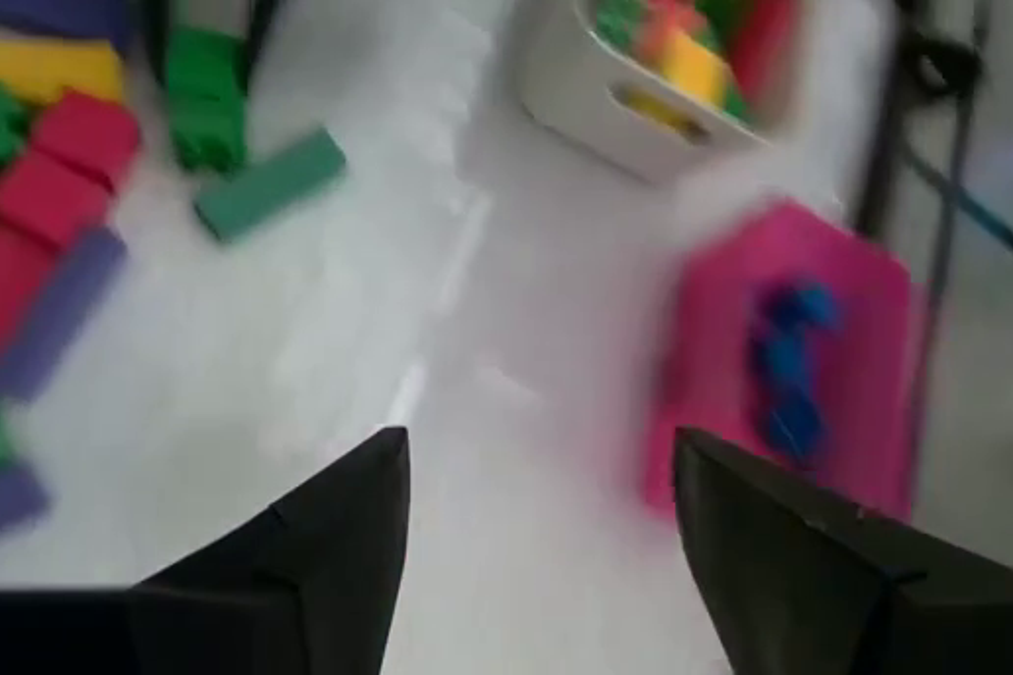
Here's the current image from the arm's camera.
Input: Would pulling the purple bar seen at column 20, row 369 to the left bring it closer to the centre of the photo?
Output: no
Input: Which should a helper touch first if told to work through the objects from left to right in this photo, the red long block seen at column 46, row 199 or the small green block seen at column 285, row 177?
Output: the red long block
Input: If a tool sweeps the small green block seen at column 285, row 177 rightward in the camera image, does the small green block seen at column 285, row 177 get closer to the red long block seen at column 46, row 199?
Output: no
Input: If the robot collected items in top-down order as shown in the photo, which of the purple bar seen at column 20, row 369 or the small green block seen at column 285, row 177 would be collected later?
Output: the purple bar
